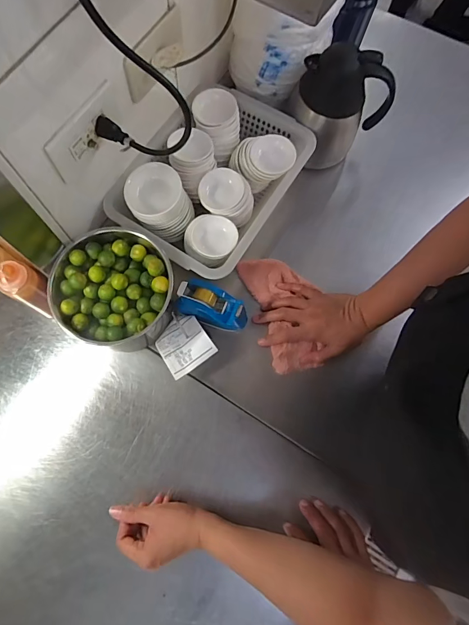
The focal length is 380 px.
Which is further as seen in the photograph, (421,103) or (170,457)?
(421,103)

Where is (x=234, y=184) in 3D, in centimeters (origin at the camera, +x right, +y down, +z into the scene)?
(-0.2, -20.5, 60.5)

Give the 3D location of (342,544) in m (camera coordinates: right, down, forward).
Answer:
(0.142, 0.309, 0.521)

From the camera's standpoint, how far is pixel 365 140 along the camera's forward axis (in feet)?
2.39

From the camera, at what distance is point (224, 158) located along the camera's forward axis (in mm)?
657

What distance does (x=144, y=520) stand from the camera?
1.629 ft

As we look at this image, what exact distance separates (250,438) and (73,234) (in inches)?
16.49

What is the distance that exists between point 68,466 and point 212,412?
235mm

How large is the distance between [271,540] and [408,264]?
1.322 ft

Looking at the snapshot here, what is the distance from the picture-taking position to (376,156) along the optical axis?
73.7 cm

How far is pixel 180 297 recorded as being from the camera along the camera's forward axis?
58.8cm

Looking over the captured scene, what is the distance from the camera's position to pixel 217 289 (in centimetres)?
59.6

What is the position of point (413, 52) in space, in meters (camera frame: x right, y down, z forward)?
(0.350, -0.516, 0.766)

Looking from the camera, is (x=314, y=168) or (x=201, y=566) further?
(x=314, y=168)

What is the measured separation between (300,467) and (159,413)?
0.754 feet

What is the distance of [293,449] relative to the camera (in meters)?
0.59

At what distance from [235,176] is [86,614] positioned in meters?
0.68

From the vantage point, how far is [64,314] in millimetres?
524

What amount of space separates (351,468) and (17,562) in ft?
1.64

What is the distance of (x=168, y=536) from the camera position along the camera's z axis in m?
0.49

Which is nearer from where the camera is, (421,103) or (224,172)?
(224,172)
